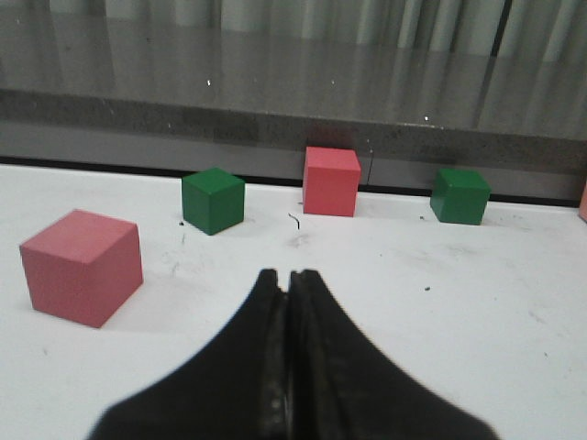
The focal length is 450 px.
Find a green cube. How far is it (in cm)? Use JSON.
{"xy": [213, 194], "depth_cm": 44.8}
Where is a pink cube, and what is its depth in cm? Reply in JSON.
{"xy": [83, 261], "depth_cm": 31.6}
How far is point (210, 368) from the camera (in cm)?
7.1
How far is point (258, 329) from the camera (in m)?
0.09
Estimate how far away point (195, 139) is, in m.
0.56
